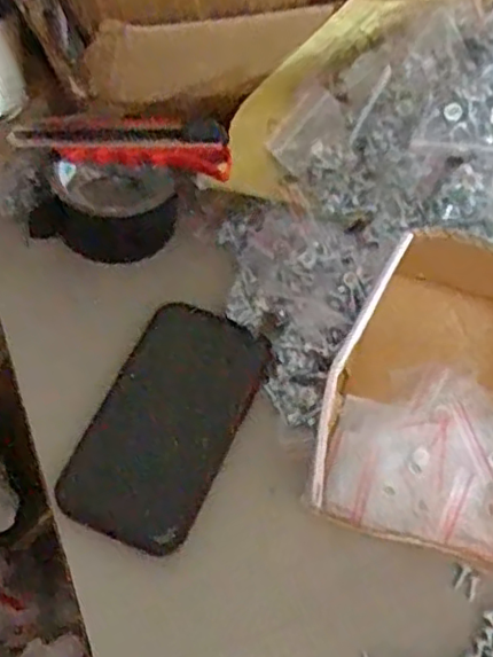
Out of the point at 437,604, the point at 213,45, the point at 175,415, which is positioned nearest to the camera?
the point at 437,604

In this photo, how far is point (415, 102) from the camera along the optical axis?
496 mm

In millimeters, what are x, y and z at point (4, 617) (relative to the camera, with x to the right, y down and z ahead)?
(-265, 315, 713)

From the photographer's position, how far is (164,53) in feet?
1.555

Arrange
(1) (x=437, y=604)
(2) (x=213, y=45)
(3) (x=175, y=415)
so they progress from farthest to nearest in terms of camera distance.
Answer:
(2) (x=213, y=45)
(3) (x=175, y=415)
(1) (x=437, y=604)

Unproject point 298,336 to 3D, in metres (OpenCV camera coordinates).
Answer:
(0.032, 0.007, 0.464)

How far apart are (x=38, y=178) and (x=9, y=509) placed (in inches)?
15.02

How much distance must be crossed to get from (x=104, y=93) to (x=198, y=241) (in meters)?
0.117

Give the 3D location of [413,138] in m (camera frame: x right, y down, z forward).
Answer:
(0.102, -0.116, 0.482)

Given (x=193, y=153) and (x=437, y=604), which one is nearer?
(x=437, y=604)

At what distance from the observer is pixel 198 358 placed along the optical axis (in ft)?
1.484

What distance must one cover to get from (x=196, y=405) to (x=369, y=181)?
0.187m

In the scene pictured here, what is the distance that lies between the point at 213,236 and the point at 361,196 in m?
0.107

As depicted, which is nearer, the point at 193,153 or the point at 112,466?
the point at 112,466

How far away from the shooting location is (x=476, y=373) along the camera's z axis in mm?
433

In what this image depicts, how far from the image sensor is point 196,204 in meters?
0.518

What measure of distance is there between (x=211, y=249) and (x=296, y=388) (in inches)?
5.22

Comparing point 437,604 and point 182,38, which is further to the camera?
point 182,38

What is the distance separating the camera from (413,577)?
0.396 m

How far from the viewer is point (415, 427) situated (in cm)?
41.8

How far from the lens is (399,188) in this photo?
481 millimetres

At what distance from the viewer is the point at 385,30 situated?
534mm

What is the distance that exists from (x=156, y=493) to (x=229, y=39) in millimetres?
295
